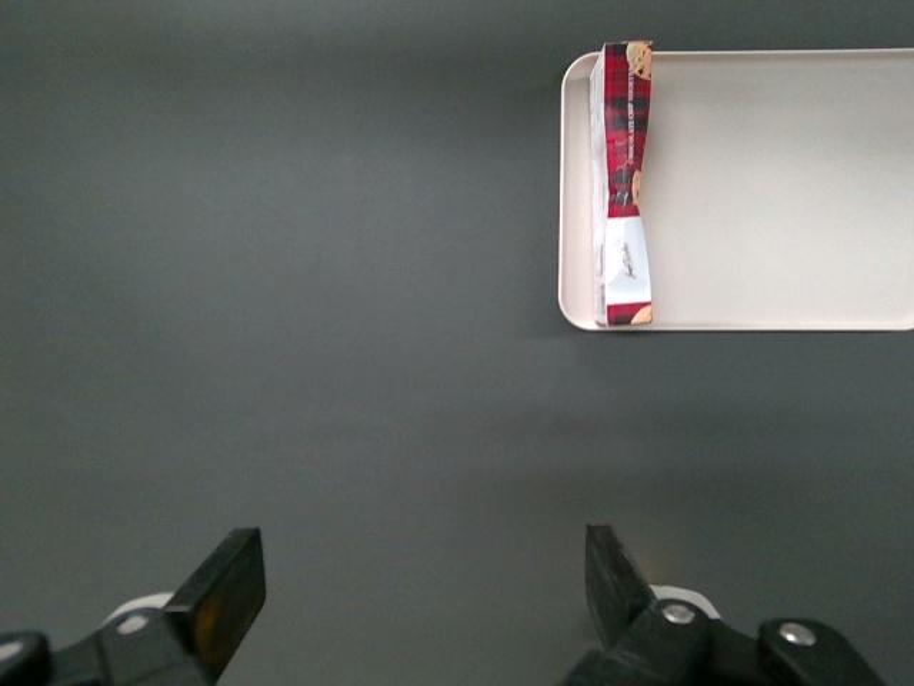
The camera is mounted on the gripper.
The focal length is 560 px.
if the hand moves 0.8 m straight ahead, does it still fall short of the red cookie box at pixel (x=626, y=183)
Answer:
no
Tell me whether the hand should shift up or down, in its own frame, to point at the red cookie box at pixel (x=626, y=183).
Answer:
up
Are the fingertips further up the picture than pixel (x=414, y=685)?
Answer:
yes
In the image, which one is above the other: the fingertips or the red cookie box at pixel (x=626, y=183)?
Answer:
the red cookie box at pixel (x=626, y=183)
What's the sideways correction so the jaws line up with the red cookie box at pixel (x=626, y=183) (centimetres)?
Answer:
15.7 cm right
